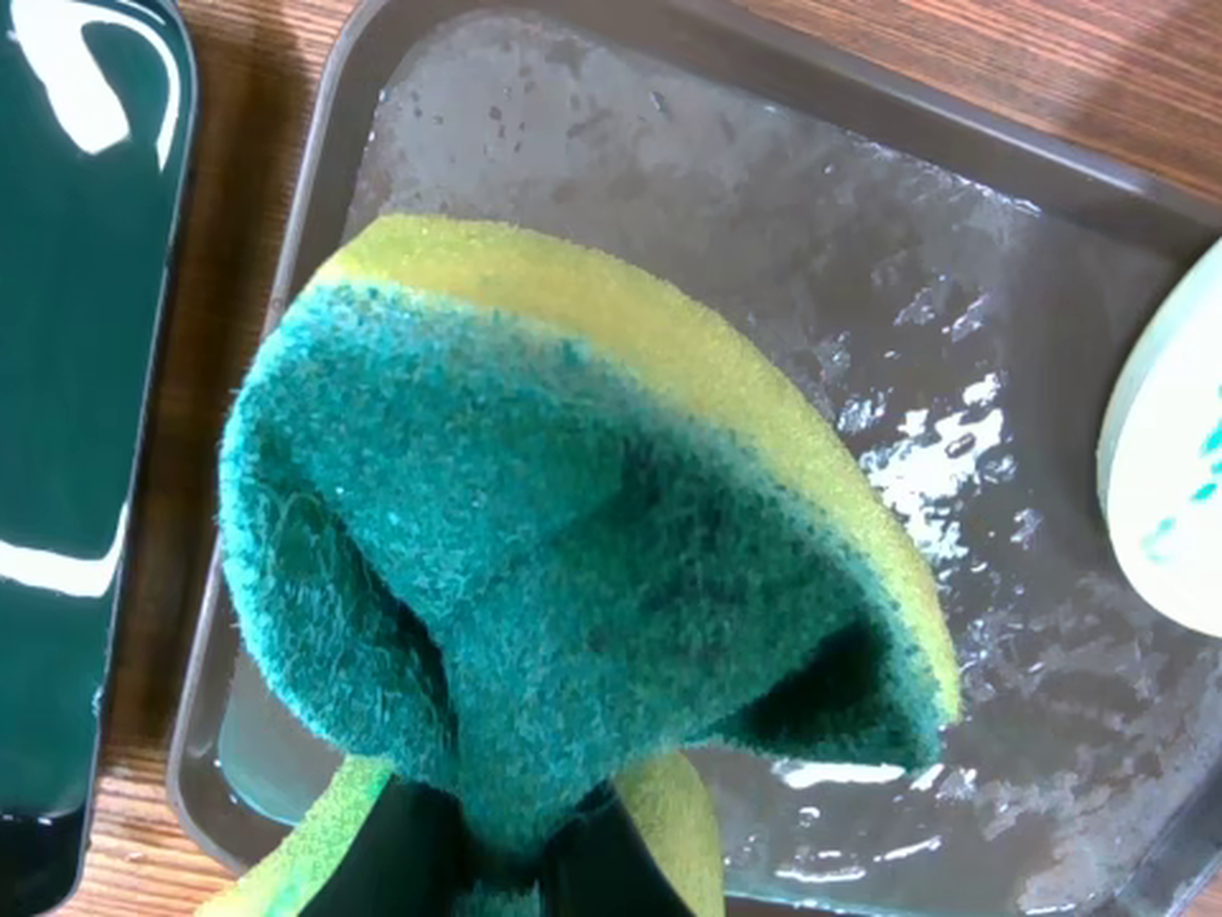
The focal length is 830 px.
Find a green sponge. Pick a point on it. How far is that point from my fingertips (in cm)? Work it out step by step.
Where the fingertips would meet: at (498, 753), depth: about 9.5 cm
Green sponge: at (574, 564), depth: about 7.0 cm
Forward = object depth - fingertip depth = 7.0 - 9.5 = -2.5 cm
Right of the fingertips: about 0.7 cm
Down from the fingertips: about -2.5 cm
Straight-line distance = sqrt(forward^2 + right^2 + down^2) = sqrt((-2.5)^2 + 0.7^2 + (-2.5)^2) = 3.6 cm
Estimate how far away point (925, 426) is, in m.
0.259
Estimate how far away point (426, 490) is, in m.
0.069
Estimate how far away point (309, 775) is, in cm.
28.8
